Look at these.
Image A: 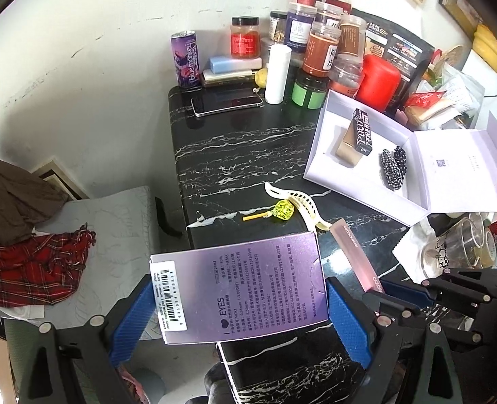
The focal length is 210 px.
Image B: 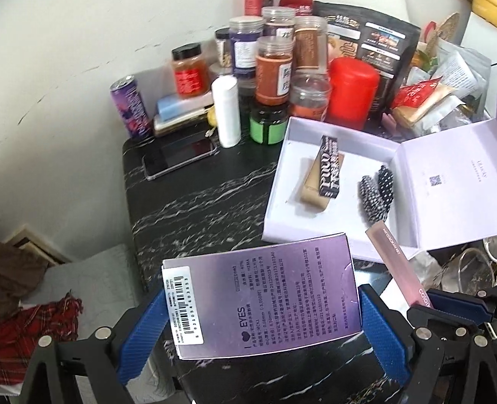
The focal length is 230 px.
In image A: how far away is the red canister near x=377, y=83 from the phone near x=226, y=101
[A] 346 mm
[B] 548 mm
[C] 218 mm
A

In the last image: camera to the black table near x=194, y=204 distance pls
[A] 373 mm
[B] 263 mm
A

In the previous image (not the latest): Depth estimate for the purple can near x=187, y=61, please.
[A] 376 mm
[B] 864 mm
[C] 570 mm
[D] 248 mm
A

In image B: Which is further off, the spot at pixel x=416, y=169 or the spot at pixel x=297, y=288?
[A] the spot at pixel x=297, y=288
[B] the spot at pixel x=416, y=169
B

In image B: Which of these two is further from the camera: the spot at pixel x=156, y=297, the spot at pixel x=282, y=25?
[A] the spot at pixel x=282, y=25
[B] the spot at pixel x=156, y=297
A

